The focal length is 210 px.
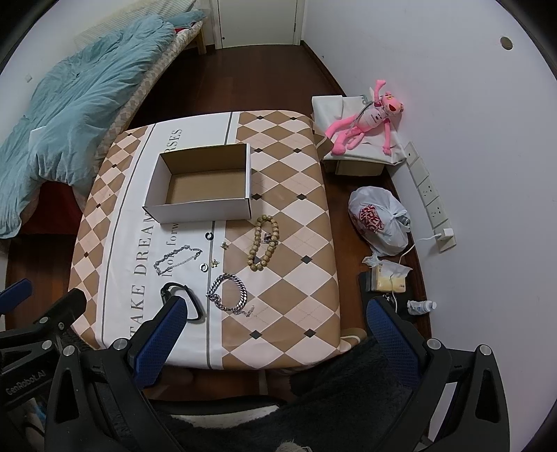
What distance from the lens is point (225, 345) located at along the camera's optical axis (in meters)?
0.295

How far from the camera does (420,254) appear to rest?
2.363 ft

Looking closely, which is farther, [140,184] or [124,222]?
[140,184]

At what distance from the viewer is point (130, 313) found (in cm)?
29.8

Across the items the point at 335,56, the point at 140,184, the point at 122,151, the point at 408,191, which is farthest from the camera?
the point at 335,56

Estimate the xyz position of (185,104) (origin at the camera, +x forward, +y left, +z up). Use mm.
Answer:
(1172, 629, 913)

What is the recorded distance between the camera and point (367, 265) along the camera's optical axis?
79.4 centimetres

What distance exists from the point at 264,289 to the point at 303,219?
139 mm

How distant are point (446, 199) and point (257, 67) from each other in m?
1.705

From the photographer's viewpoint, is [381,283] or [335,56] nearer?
[381,283]

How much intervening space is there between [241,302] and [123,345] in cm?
26.4

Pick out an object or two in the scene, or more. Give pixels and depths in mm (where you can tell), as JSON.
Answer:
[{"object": "thin silver chain", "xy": [178, 259]}, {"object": "thick silver chain bracelet", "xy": [228, 294]}, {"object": "black smart band", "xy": [196, 306]}, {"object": "power strip", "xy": [430, 202], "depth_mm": 632}, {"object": "white plastic bag", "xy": [378, 219], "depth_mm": 677}, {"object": "wooden bead bracelet", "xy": [265, 242]}]

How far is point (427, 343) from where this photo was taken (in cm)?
6.2

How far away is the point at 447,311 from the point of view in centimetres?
55.4

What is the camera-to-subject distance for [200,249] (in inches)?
13.76

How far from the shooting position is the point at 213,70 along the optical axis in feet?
4.497

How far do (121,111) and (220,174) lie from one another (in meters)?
0.562

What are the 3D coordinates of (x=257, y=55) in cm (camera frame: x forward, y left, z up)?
(151.1, 19.6, 175.5)
